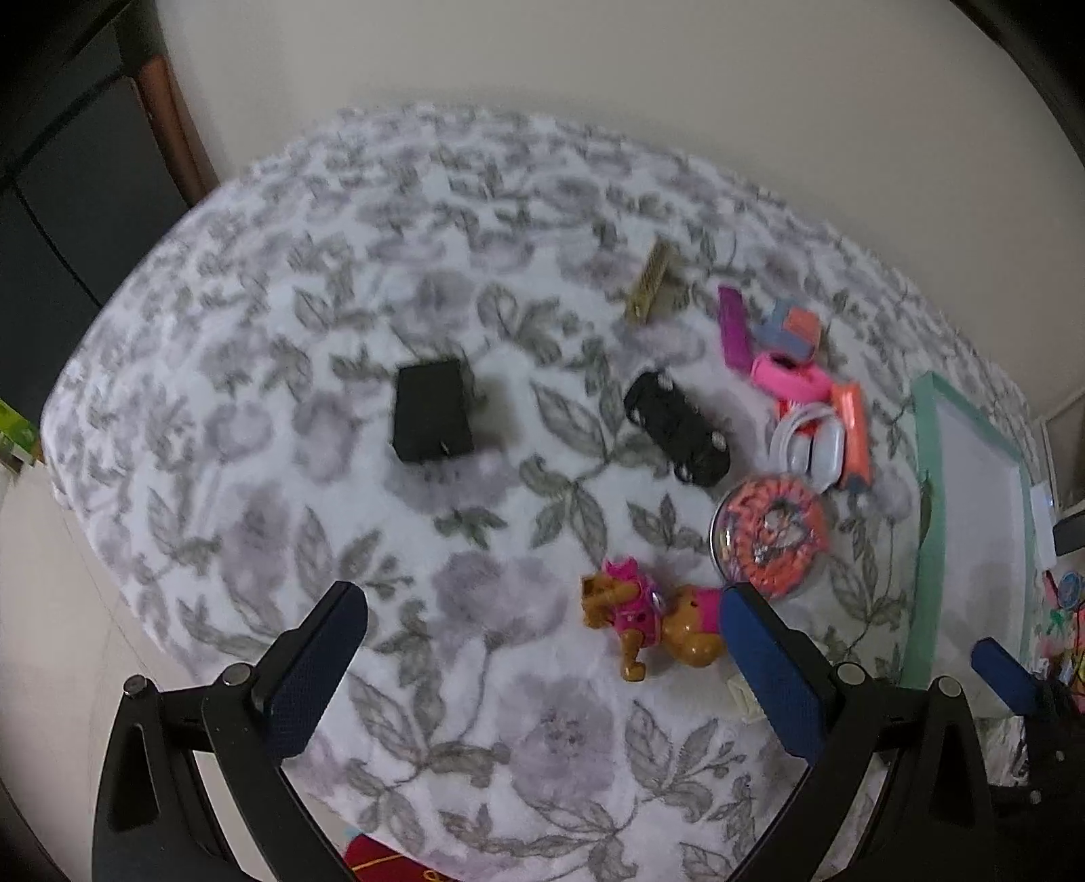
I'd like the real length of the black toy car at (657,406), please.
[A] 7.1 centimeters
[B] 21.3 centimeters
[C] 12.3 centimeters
[A]
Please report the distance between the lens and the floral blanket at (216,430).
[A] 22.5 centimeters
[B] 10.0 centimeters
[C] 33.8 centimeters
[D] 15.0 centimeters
[A]
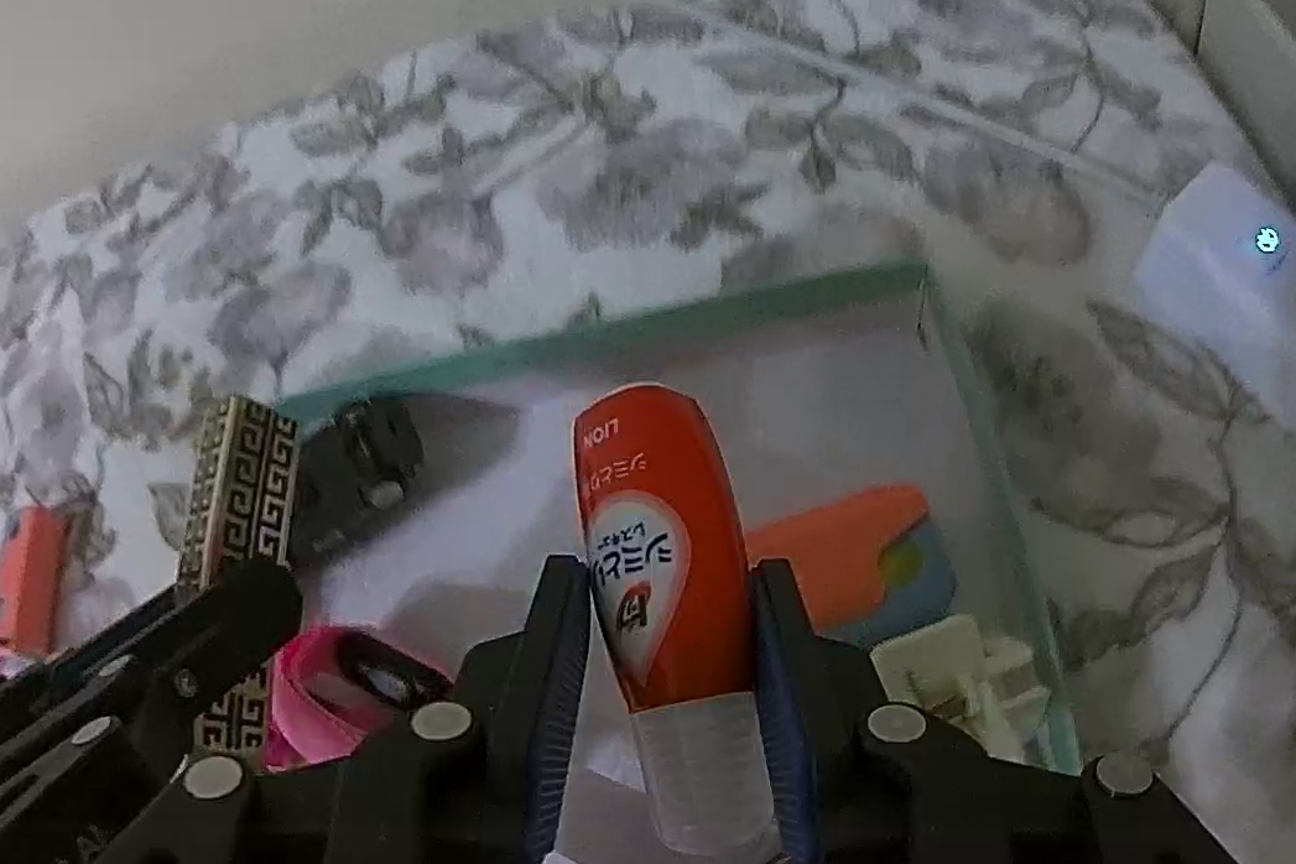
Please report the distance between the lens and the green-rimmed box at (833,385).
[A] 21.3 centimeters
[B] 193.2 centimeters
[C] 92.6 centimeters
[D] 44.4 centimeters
[A]
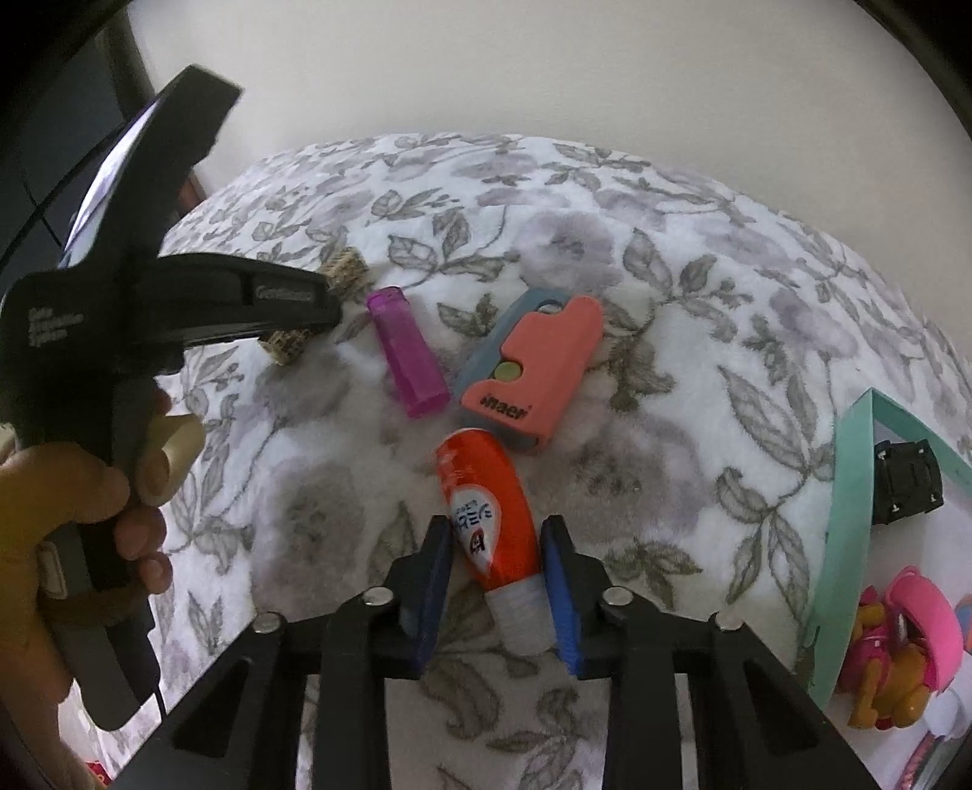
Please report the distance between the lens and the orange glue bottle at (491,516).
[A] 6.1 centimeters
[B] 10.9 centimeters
[B]
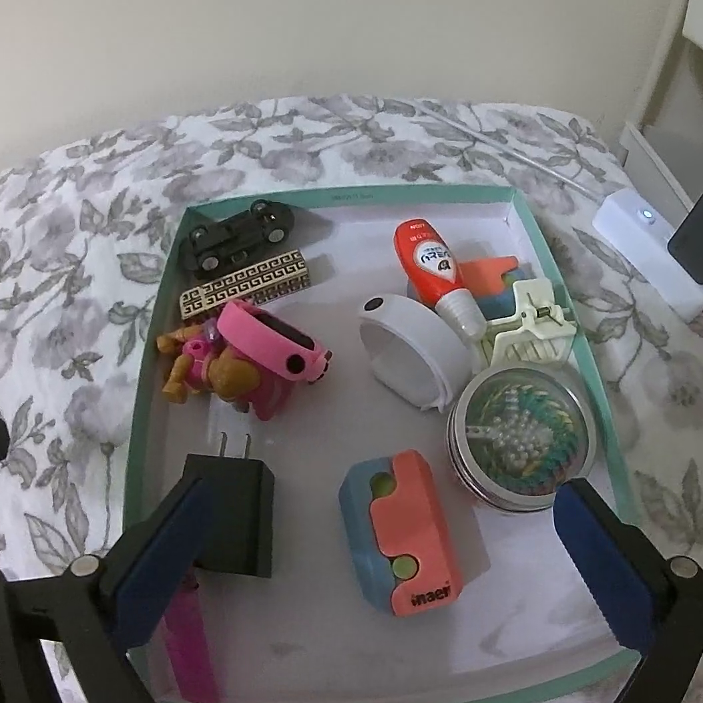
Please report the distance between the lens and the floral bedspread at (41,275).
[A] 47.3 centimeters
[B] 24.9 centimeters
[B]
